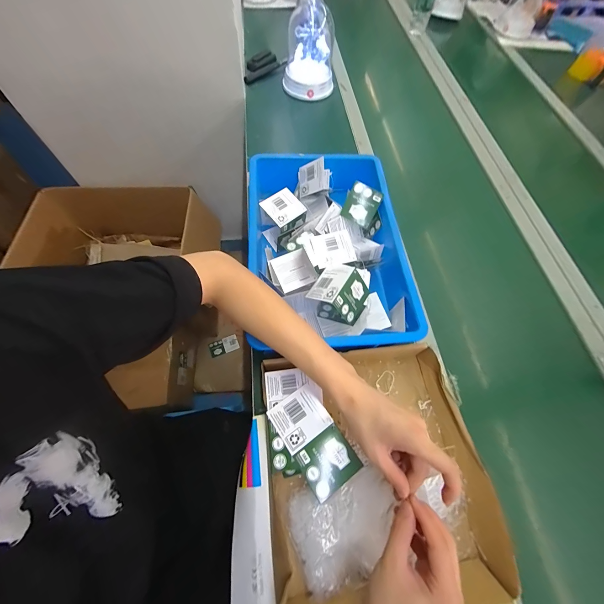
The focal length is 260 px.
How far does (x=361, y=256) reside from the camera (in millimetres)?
498

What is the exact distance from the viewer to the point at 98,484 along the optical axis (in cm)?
22.7

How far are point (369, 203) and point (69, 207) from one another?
1.085m

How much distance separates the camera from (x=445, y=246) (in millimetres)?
1286

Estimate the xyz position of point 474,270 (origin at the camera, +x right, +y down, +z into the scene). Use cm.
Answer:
(78.8, -14.3, 120.0)

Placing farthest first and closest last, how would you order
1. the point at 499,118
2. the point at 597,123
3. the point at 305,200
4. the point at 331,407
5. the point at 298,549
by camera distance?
1. the point at 499,118
2. the point at 597,123
3. the point at 305,200
4. the point at 331,407
5. the point at 298,549

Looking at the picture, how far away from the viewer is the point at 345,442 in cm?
35.0

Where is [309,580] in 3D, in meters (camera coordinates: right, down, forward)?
(0.009, 0.335, 0.316)

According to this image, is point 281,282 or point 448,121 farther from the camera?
point 448,121

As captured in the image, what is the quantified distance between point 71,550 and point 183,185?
0.998m

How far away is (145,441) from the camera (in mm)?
505

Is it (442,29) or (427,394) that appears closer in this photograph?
(427,394)

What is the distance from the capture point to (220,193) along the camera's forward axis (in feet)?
3.335

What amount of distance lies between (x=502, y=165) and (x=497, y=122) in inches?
37.33

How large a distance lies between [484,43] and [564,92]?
417 millimetres

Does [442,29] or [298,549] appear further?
[442,29]

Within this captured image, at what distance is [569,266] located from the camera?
1.979ft

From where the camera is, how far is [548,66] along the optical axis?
3.576ft

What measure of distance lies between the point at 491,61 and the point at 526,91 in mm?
206

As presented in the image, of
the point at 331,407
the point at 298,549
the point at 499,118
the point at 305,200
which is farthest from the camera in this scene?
the point at 499,118

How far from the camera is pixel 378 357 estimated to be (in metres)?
0.458

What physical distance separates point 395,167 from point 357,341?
153.7 cm

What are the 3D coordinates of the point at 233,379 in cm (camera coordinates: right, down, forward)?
(-28.8, 32.9, 111.0)
